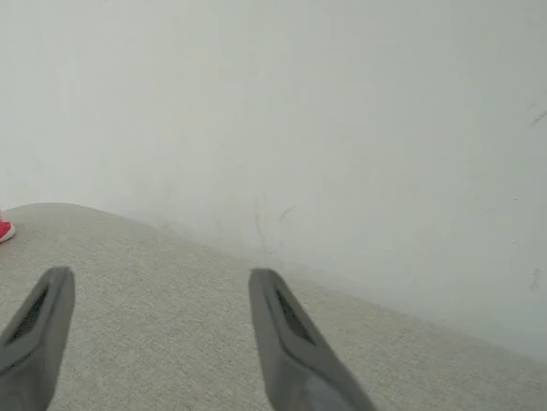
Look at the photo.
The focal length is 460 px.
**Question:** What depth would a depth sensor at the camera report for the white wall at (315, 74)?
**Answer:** 467 millimeters

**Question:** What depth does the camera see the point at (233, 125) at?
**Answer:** 535 millimeters

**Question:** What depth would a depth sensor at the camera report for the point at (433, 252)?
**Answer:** 461 millimeters

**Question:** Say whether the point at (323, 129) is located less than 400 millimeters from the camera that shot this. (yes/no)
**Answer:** No

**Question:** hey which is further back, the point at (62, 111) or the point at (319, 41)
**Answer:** The point at (62, 111)

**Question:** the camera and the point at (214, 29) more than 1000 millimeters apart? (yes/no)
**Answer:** No

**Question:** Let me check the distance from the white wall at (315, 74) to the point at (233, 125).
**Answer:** 112 millimeters

